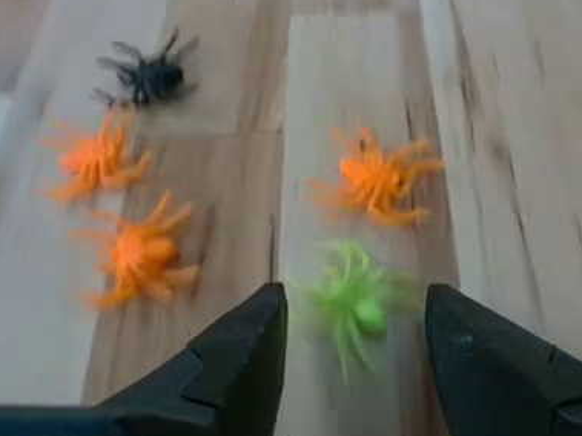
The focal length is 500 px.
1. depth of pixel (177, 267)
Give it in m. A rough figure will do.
0.13
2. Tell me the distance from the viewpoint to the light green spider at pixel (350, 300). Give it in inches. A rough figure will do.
5
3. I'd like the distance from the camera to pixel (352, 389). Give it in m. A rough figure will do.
0.11
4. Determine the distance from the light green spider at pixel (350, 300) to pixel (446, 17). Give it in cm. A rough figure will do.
10
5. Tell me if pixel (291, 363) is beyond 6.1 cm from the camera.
yes
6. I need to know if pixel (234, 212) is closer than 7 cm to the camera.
no
